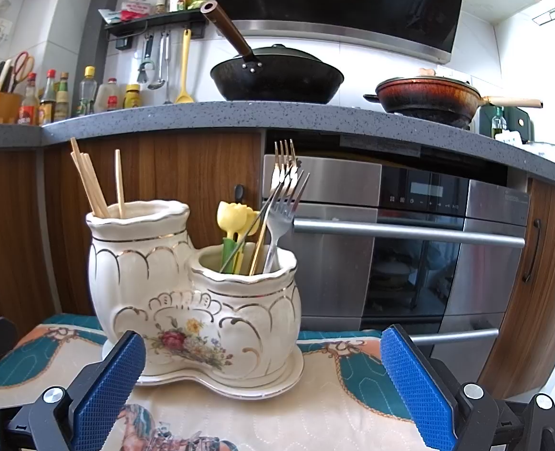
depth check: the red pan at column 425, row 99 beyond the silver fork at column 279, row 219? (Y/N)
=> Y.
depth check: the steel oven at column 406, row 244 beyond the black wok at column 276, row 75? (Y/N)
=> N.
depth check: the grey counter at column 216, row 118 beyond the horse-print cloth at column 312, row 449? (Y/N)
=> Y.
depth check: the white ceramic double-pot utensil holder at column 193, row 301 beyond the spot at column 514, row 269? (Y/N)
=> N.
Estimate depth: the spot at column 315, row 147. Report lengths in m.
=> Around 0.571 meters.
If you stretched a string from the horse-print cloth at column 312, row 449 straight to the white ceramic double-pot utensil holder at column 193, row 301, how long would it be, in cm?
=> Around 13.9 centimeters.
